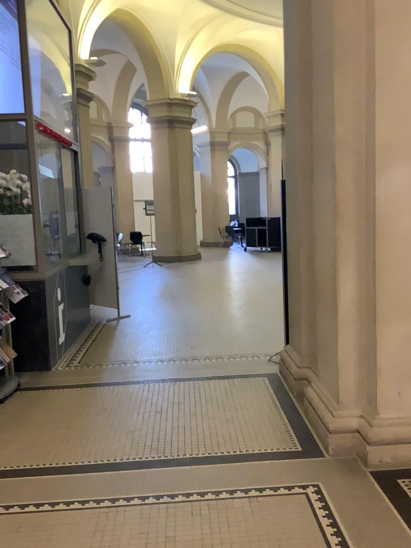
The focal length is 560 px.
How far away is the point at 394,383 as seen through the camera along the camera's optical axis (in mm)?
3357

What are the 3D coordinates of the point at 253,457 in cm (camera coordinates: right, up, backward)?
(30, -113, -348)

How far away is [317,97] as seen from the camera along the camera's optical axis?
391 centimetres

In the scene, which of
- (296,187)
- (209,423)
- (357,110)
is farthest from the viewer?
(296,187)

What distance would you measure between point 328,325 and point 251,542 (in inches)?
63.1

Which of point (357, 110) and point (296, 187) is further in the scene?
point (296, 187)

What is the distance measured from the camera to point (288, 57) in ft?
13.3

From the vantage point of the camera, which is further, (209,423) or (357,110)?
(209,423)

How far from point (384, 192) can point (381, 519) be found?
173cm

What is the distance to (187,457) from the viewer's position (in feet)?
11.5

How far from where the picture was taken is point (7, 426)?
4.10m

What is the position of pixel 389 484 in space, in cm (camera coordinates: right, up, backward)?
(101, -116, -310)

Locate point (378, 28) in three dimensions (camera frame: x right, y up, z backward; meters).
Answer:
(0.97, 1.38, -3.12)

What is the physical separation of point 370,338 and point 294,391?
4.04 ft

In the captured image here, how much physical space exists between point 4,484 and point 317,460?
1.84m

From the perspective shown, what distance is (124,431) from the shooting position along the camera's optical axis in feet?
13.0

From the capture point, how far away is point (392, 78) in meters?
3.13

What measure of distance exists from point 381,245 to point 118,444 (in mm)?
2114

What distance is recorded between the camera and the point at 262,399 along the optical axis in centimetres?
449

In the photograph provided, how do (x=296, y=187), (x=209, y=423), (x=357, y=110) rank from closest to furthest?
1. (x=357, y=110)
2. (x=209, y=423)
3. (x=296, y=187)

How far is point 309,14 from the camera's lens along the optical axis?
3755 millimetres

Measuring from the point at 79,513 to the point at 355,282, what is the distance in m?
2.00
